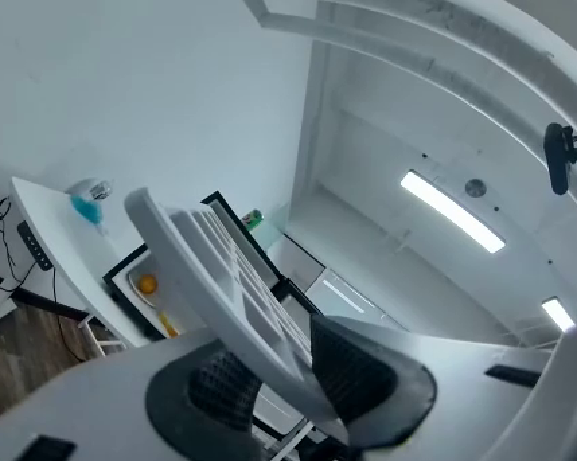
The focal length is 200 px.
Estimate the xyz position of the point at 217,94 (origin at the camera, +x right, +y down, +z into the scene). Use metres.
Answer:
(-0.408, -0.769, 0.973)

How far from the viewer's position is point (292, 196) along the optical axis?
9.910 feet

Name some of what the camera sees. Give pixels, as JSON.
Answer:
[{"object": "shelf", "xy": [215, 269]}]

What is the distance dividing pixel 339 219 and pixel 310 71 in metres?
2.192

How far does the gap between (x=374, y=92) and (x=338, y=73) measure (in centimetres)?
45.5

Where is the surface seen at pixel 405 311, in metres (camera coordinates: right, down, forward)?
(1.655, 1.175, 2.619)

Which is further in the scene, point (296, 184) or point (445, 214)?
point (296, 184)

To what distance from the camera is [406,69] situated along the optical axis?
60.9 cm

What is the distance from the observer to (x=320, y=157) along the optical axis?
285.8 cm

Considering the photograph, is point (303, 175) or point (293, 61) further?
point (303, 175)

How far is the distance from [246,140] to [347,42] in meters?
0.958

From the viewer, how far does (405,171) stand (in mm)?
2262

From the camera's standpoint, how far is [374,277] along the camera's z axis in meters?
2.838

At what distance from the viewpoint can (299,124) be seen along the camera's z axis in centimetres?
181.7

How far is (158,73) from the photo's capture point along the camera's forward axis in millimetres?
653

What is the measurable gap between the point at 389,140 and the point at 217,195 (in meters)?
2.288

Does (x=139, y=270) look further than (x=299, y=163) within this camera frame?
No

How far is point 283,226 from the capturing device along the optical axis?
3.115 metres
